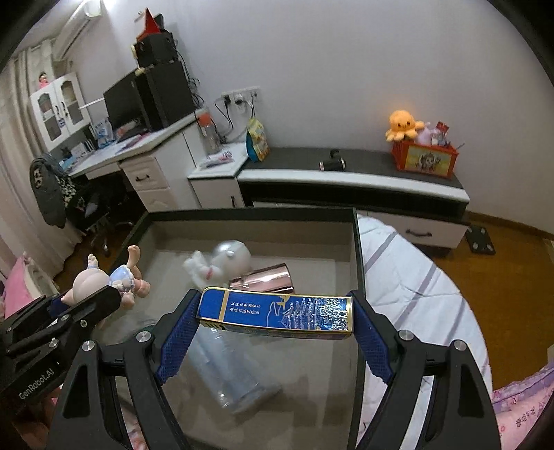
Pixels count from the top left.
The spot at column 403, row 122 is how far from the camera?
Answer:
29.2in
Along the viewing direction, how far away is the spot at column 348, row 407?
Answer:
5.0in
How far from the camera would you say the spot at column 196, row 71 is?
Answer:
36.7in
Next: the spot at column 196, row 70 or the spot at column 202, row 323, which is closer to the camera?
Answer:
the spot at column 202, row 323
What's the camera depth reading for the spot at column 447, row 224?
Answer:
31.6in
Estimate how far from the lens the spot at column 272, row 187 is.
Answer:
39.5in
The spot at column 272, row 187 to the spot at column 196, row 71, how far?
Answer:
35.1in
